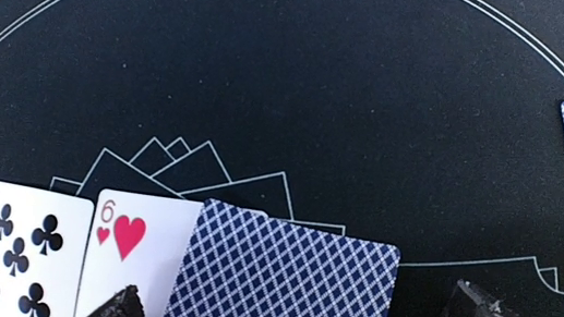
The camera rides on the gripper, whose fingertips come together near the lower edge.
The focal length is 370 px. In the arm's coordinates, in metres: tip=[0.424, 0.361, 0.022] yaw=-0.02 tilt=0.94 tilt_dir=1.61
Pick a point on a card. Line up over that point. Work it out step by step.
Card: at (277, 299)
Going straight down, the gripper lands at: (299, 313)
Offset right in the picture ~ -0.006 m
Offset up in the picture ~ 0.005 m
Picture right, in the arm's axes = (cos(yaw), sin(yaw)) = (cos(-0.02), sin(-0.02)) = (1.000, -0.020)
Picture up, in the arm's axes = (-sin(yaw), cos(yaw)) = (0.020, 1.000)
Move = offset right * picture right + offset up * picture up = -0.006 * (1.000, -0.020) + 0.005 * (0.020, 1.000) = (-0.006, 0.005) m
New position = tip + move = (0.424, 0.361) + (-0.006, 0.005) = (0.418, 0.366) m
Length of the move = sqrt((-0.006)**2 + 0.005**2) = 0.008 m
Lined up already (within 0.02 m)? 0.008 < 0.02, so yes
